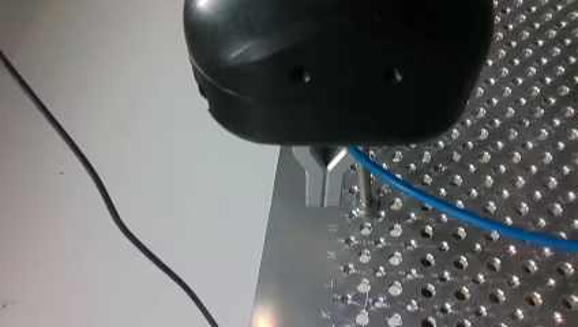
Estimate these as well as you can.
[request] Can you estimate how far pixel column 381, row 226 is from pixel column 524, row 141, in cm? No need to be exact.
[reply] Roughly 12 centimeters.
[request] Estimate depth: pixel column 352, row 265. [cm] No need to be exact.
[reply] Roughly 28 centimeters.
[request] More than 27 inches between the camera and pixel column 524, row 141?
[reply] No.
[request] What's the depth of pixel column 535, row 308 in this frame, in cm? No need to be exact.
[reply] Roughly 25 centimeters.
